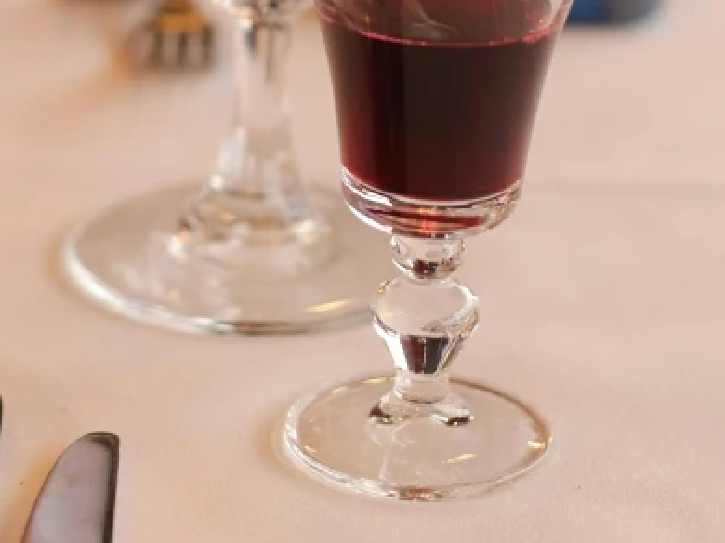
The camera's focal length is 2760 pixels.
Give an estimate of the distance between the glass foot at (224, 281) and the small wine glass at (430, 158).
A: 17.2 cm
B: 24.4 cm
C: 8.6 cm
D: 12.2 cm
C

Does the spot at pixel (562, 157) lie beyond 130 cm of the camera?
A: Yes
B: No
B

How far does the glass foot at (224, 281) lie from the point of view of this shot?
A: 12.1 cm
B: 56.6 cm
C: 122.4 cm
D: 26.1 cm
B

